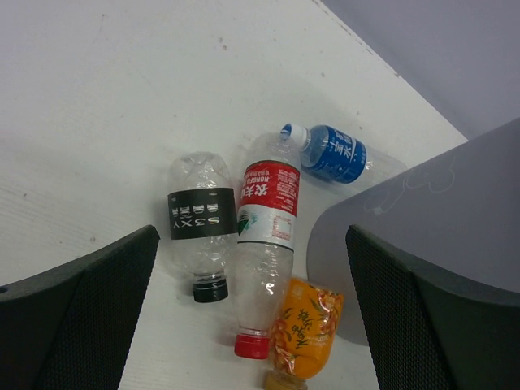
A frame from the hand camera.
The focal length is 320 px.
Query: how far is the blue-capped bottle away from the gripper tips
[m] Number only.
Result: 0.267
